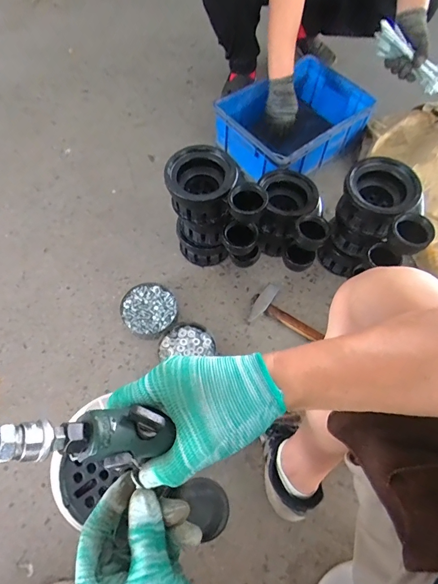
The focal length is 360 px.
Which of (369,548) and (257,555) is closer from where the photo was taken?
(369,548)

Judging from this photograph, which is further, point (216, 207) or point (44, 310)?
point (44, 310)

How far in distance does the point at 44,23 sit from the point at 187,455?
5.544 ft

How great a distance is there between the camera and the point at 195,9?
1264 millimetres

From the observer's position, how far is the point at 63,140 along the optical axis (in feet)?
3.567

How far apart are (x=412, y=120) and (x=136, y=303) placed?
37.14 inches

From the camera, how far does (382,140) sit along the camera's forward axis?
1007 mm

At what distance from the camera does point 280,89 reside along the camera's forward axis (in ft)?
3.211

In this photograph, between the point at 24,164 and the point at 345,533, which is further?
the point at 24,164

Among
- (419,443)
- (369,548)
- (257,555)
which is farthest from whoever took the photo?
(257,555)

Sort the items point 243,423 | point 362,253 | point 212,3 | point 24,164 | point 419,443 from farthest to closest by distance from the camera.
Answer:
point 24,164, point 212,3, point 362,253, point 419,443, point 243,423

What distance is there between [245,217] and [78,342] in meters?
0.482

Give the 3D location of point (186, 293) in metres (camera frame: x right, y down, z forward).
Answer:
(-0.080, 0.004, 0.885)

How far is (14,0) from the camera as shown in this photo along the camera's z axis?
4.358 ft

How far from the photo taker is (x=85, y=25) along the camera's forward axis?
136.8cm

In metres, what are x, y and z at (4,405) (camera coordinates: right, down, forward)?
(-0.442, 0.234, 0.732)

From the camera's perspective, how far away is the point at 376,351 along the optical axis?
282mm

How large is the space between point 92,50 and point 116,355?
1.166 m

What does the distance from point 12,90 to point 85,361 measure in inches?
38.38

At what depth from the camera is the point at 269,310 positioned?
85.5 cm

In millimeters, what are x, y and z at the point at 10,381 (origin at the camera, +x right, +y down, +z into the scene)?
(-449, 192, 766)

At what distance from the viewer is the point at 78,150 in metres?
1.072

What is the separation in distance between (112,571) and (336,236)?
2.427 feet
